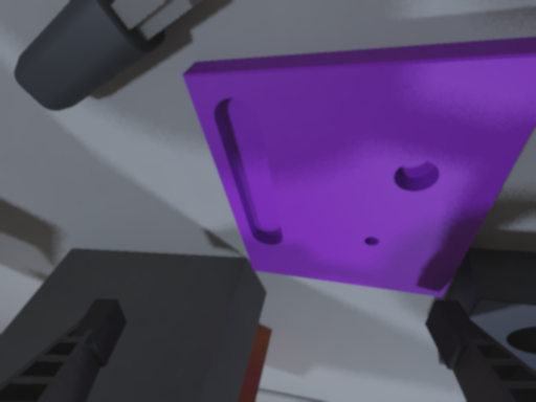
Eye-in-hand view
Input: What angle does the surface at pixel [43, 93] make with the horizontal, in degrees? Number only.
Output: 4
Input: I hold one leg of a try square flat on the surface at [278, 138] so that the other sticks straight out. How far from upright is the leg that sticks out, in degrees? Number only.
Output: 0
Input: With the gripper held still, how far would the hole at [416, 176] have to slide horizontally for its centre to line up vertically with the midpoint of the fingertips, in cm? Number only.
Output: 6.1
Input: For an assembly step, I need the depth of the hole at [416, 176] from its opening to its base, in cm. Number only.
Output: 0.6
